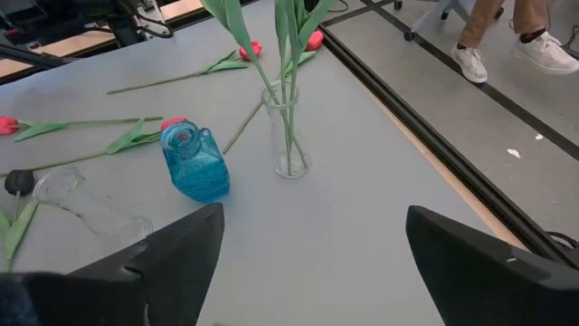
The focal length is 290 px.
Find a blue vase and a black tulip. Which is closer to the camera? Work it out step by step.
Blue vase: at (195, 163), depth ≈ 34.5 cm
Black tulip: at (19, 182), depth ≈ 45.8 cm
Compare the depths: 34.5 < 45.8
Closer: blue vase
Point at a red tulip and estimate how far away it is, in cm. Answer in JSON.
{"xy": [9, 122], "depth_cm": 54.3}
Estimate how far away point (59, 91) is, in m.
0.58
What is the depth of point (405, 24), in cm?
201.0
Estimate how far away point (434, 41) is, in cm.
187.9
